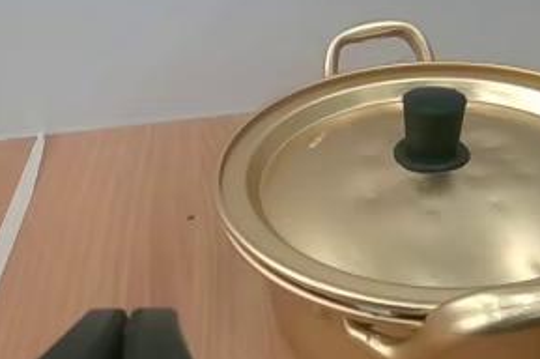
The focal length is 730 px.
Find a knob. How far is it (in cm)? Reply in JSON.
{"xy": [432, 148], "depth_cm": 27.1}
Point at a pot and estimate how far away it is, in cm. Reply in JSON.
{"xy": [453, 223], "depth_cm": 24.9}
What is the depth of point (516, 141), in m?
0.29
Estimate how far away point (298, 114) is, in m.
0.33
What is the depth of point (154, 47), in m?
0.48
